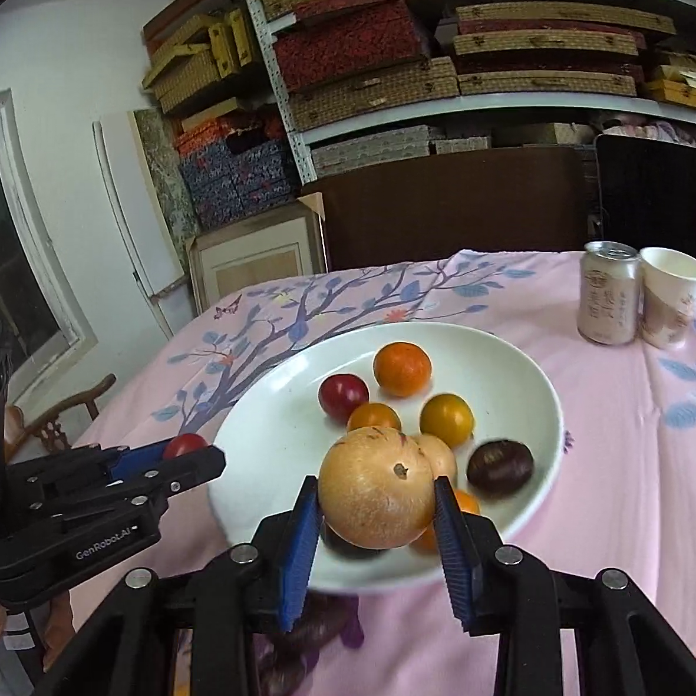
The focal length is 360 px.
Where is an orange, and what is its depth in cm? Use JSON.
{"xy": [400, 366], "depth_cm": 28.1}
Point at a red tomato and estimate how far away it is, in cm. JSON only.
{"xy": [341, 393], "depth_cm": 27.7}
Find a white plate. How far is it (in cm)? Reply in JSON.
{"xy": [276, 435], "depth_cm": 30.0}
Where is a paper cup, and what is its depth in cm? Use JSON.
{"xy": [672, 276], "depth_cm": 22.2}
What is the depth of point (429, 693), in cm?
13.4
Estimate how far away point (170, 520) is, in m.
0.260
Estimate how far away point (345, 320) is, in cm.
44.7
